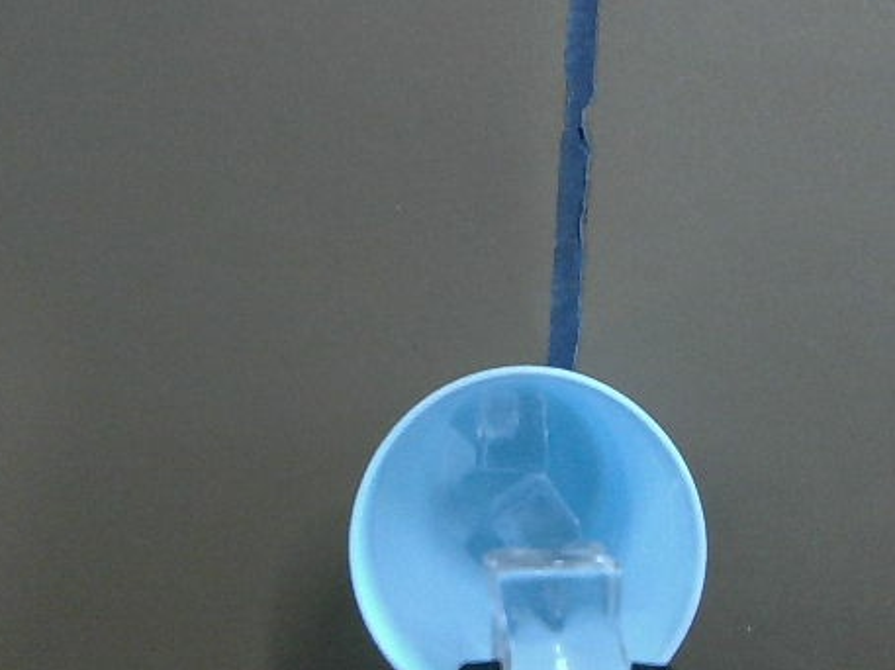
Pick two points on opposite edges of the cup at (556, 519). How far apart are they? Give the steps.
Actual span ≈ 7.7 cm
Edge pixels: (351, 557), (696, 494)
Apparent span = sqrt((696 - 351)^2 + (557 - 494)^2) = 351 px
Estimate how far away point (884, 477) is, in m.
0.279
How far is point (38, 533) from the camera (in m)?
0.279
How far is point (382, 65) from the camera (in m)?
0.289
